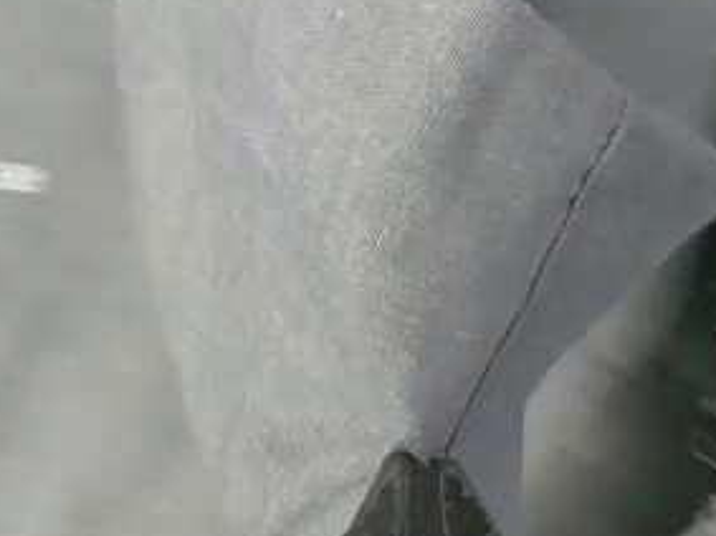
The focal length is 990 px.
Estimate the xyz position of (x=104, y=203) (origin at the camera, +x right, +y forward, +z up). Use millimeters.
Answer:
(-95, 387, 24)

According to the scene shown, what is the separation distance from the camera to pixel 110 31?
381 mm

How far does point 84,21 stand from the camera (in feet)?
1.260

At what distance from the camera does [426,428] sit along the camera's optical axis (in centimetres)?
15.3

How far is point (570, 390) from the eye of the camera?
1.122 feet

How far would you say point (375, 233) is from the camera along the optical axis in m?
0.164

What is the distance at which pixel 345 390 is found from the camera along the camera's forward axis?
0.165 metres

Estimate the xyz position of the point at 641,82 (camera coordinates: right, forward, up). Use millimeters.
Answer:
(94, 325, 61)

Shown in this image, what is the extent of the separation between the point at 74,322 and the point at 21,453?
6.1cm

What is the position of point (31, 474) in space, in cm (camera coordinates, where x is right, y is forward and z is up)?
(-13.2, 40.7, -8.4)

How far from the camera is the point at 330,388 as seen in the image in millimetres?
169

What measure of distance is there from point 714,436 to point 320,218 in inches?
8.36

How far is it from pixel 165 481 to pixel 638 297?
195mm

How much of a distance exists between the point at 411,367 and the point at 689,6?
215mm

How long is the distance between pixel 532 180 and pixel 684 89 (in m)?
0.189

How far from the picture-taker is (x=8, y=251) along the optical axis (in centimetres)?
40.1

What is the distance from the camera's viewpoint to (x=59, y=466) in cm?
40.3
